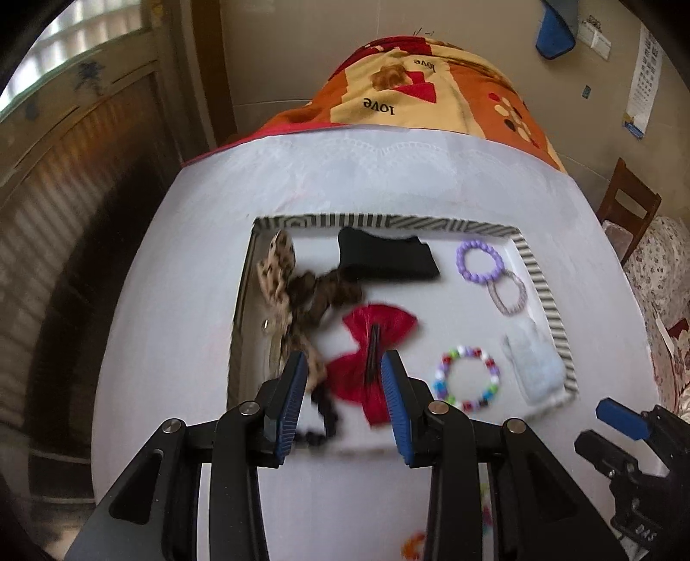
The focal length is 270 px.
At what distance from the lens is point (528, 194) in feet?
1.120

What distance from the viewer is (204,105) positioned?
1.499 feet

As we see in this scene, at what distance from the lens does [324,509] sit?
0.525 ft

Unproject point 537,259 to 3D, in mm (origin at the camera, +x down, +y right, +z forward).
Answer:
(-44, 281, 310)

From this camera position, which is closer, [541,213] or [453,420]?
[453,420]

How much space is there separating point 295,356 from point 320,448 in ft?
0.420

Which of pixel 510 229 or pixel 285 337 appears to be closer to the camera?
pixel 285 337

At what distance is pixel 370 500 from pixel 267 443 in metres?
0.167

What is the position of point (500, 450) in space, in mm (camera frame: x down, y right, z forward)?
(48, 47, 59)

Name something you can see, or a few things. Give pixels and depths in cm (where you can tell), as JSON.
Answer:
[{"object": "striped-rim tray", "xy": [535, 267], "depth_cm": 26.1}, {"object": "black headband", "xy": [386, 258], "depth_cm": 25.1}, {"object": "leopard scrunchie", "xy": [280, 275], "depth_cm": 23.1}, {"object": "wooden chair", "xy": [630, 206]}, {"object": "red bow clip", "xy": [373, 345], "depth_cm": 21.6}, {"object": "multicolour bead bracelet", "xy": [468, 378]}]

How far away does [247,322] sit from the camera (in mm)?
226

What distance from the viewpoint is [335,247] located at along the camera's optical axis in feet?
0.962

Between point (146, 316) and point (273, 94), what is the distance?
62.4cm

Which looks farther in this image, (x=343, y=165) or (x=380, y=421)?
(x=343, y=165)

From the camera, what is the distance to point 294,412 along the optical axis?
87 millimetres

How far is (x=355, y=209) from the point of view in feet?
1.038

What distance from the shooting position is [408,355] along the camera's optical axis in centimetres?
23.4
